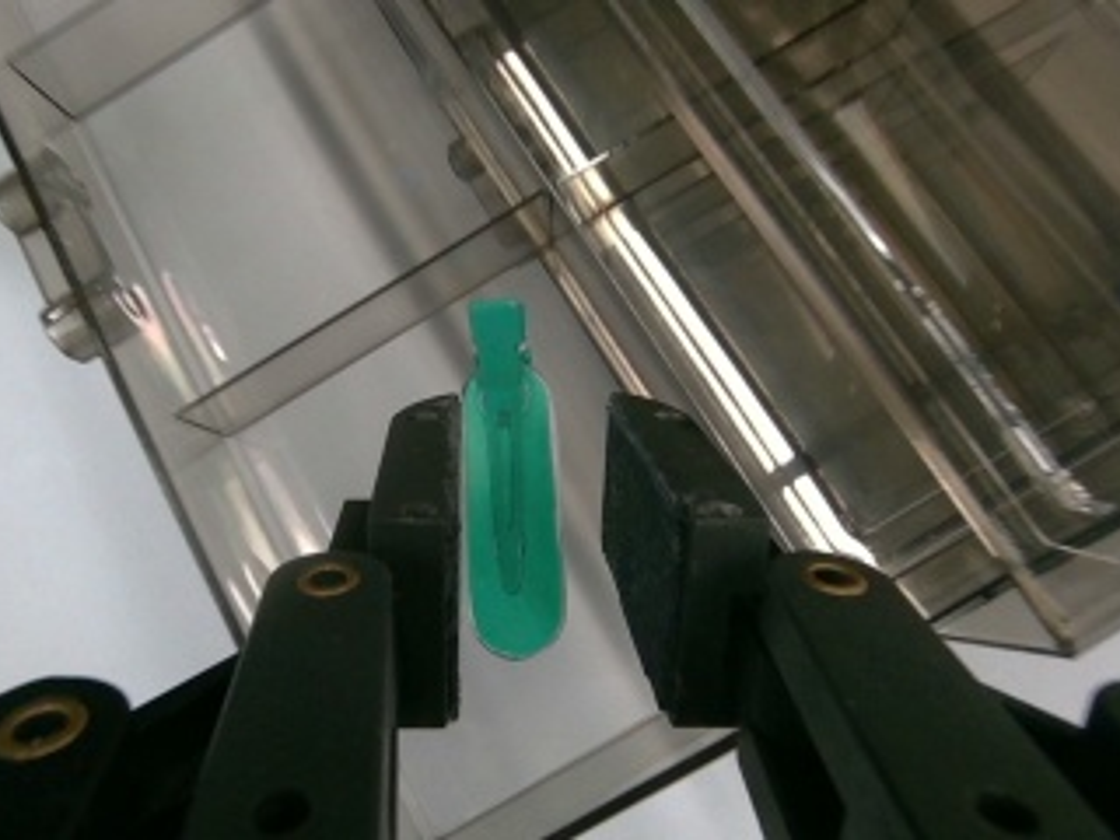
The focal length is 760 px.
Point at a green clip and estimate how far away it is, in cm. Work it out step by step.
Position in the image: (509, 467)
Edge pixels: (497, 299), (521, 655)
Size in the image = √((521 − 497)² + (655 − 299)²) = 357 px
True size ≈ 4.5 cm
Distance = focal length × true size / size in the image = 760 × 4.5 / 357 = 9.6 cm
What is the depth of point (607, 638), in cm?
17.8
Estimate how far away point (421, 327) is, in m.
0.200
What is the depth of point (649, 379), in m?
0.189
